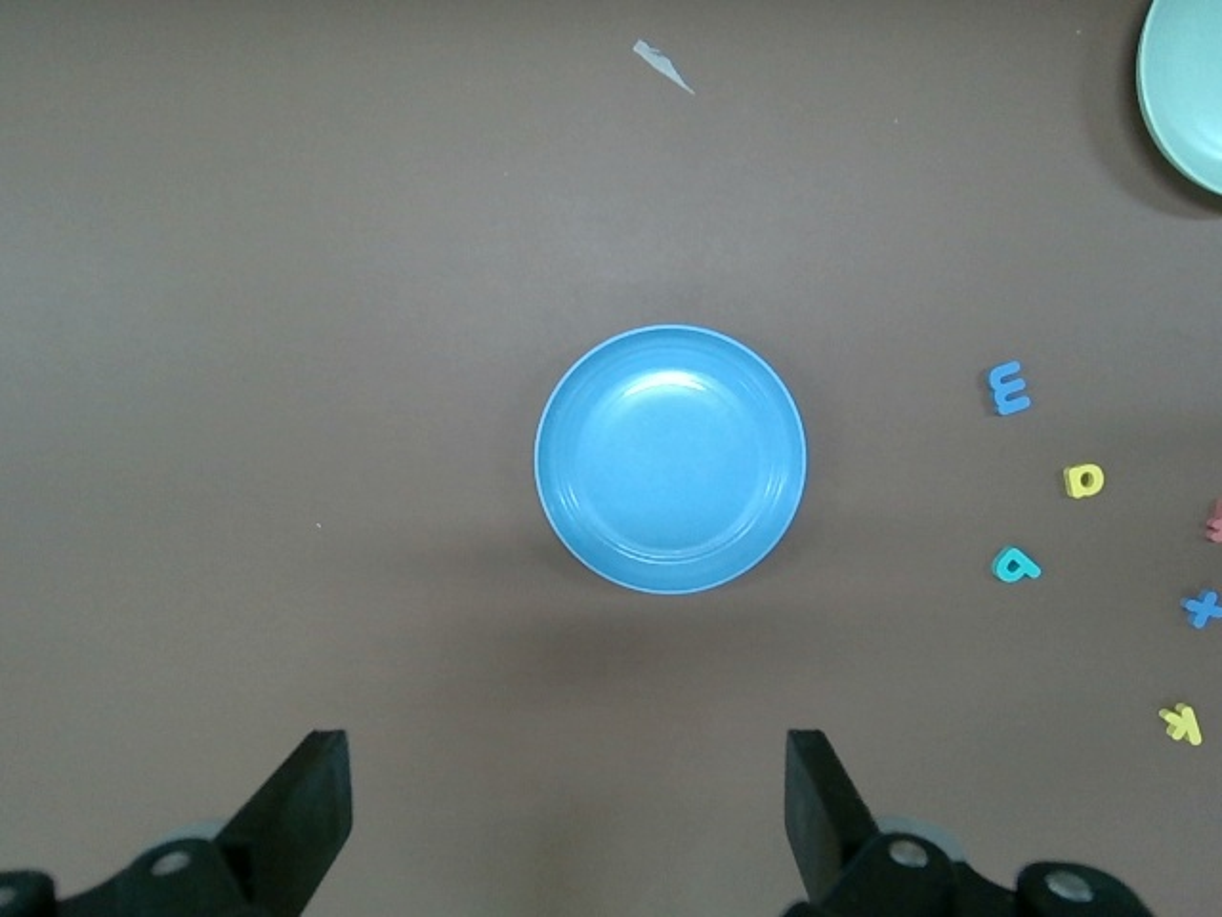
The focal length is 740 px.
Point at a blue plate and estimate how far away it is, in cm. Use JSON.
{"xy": [669, 444], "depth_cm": 55.8}
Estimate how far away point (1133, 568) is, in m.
0.567
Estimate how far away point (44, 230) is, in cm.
55.4
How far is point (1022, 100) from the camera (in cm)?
52.7
